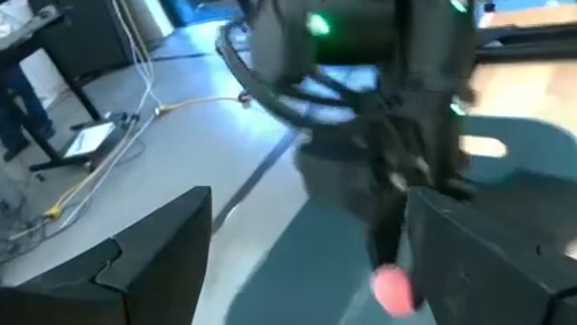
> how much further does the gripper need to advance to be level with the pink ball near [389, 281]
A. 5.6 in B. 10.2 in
A. 5.6 in
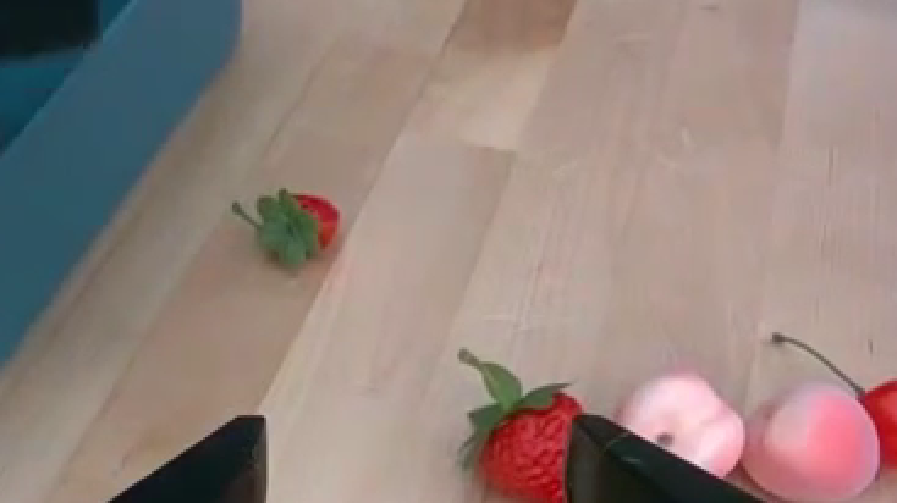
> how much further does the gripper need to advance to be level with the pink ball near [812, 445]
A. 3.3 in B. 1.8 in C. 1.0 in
A. 3.3 in
